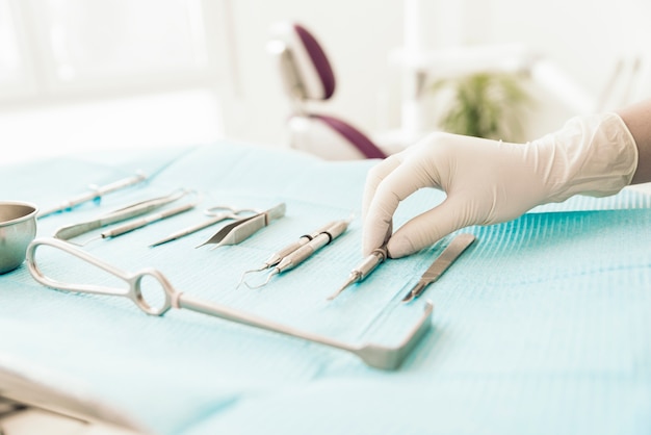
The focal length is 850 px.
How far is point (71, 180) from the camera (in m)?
0.77
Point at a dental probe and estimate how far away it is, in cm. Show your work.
Location: (94, 195)
Opposite edges: (37, 215), (146, 175)
Span in the image = √((146 - 37)² + (215 - 175)²) = 116 px
Physical span ≈ 9.8 cm
Depth = focal length × physical span / span in the image = 850 × 9.8 / 116 = 71.8 cm
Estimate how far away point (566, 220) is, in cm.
62.4
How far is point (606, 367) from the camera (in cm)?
46.6
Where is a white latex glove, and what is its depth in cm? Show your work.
Location: (495, 178)
Opposite edges: (364, 209), (634, 145)
Span in the image = √((634 - 364)² + (209 - 145)²) = 277 px
Physical span ≈ 20.2 cm
Depth = focal length × physical span / span in the image = 850 × 20.2 / 277 = 62.0 cm
